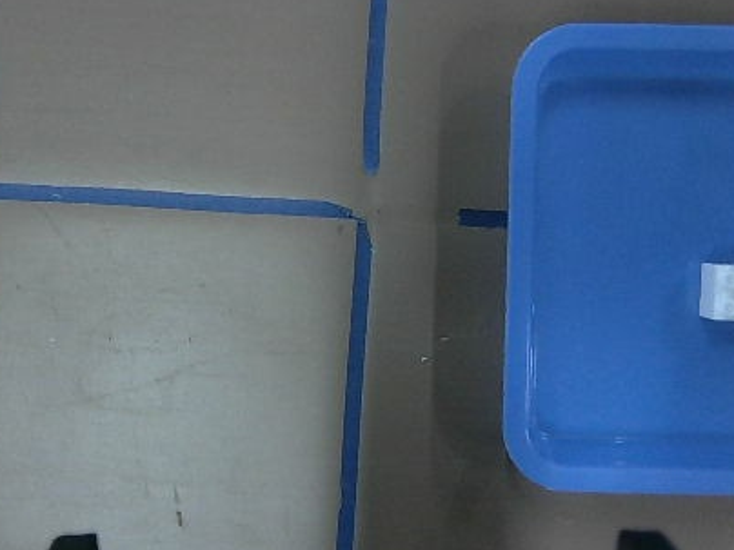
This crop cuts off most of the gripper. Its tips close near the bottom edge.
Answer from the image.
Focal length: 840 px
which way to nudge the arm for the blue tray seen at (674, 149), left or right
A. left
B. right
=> B.
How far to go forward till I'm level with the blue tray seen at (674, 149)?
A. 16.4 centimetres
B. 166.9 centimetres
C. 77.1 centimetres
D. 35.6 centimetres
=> D.
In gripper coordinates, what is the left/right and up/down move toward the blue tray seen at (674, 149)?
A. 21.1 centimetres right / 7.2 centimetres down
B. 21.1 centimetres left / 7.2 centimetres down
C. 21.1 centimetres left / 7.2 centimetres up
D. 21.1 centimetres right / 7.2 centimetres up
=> D.
